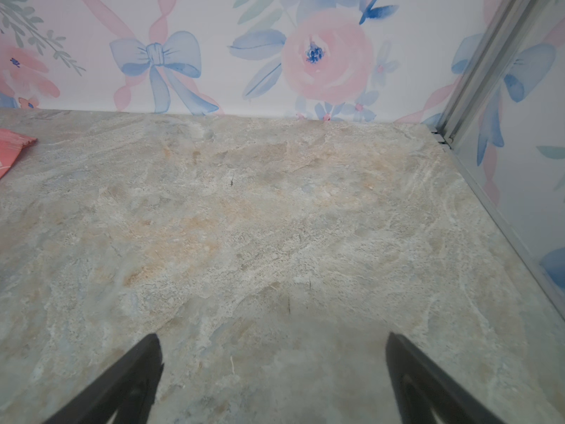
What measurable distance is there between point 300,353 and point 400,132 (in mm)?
356

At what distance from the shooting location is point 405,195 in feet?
0.984

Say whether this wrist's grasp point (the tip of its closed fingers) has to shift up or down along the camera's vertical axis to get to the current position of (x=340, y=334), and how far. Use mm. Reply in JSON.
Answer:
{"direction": "down", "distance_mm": 42}

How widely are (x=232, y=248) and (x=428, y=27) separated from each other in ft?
1.320

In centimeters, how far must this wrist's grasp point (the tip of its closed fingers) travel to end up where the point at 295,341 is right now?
10.5

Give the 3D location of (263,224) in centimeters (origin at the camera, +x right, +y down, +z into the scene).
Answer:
(-2.2, 1.4, 26.0)

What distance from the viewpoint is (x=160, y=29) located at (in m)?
0.351

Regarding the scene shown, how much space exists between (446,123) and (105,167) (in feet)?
1.786

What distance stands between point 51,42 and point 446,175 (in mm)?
617

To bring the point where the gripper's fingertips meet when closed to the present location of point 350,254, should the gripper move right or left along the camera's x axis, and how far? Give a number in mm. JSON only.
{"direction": "right", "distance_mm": 72}

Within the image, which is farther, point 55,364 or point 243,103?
point 243,103

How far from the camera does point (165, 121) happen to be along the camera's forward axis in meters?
0.385

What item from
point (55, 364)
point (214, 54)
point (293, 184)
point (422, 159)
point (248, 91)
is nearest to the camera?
point (55, 364)

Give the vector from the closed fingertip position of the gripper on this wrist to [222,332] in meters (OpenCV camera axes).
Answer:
(-0.044, 0.040, 0.095)

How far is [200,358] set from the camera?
177 millimetres

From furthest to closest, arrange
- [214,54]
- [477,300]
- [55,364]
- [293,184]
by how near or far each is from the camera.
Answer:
[214,54], [293,184], [477,300], [55,364]

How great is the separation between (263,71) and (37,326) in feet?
1.320

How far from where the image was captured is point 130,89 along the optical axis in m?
0.408

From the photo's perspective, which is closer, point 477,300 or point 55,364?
point 55,364

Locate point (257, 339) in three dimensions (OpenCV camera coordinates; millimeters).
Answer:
(-20, 95, 187)

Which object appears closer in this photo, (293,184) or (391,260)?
(391,260)

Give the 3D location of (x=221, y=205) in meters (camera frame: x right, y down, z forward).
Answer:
(-0.072, -0.006, 0.275)

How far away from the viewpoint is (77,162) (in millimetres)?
313

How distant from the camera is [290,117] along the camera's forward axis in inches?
17.44

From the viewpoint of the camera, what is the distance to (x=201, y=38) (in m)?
0.359

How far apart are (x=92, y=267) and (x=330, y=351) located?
8.88 inches

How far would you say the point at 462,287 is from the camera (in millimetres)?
225
